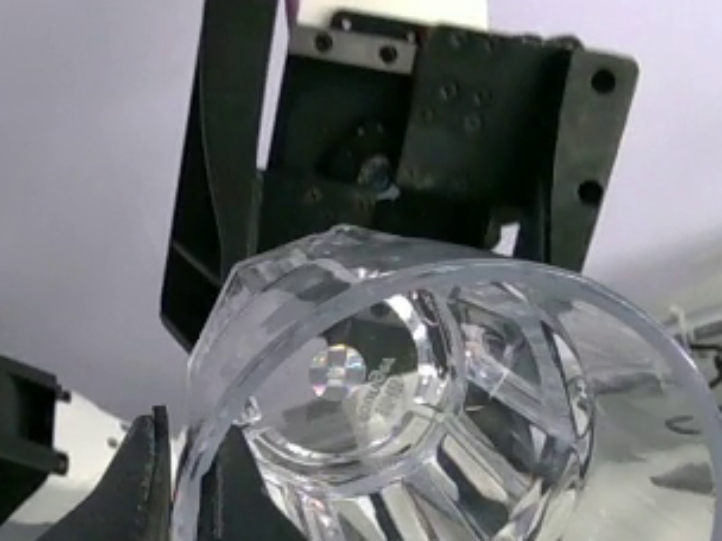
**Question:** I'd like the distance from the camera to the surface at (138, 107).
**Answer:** 69.6 cm

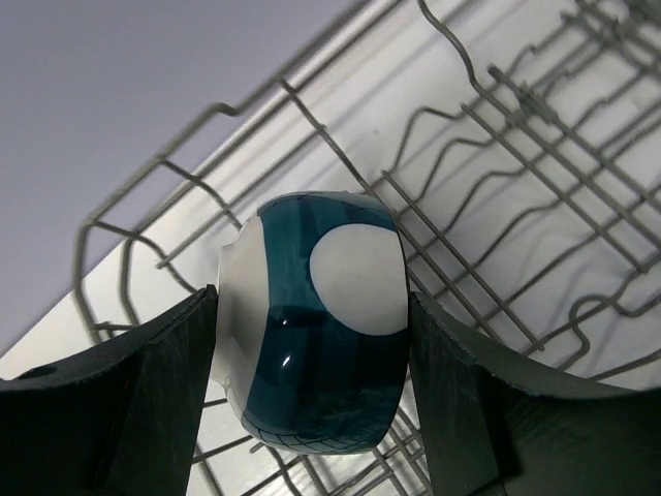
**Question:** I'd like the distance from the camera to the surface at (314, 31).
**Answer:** 31.3 cm

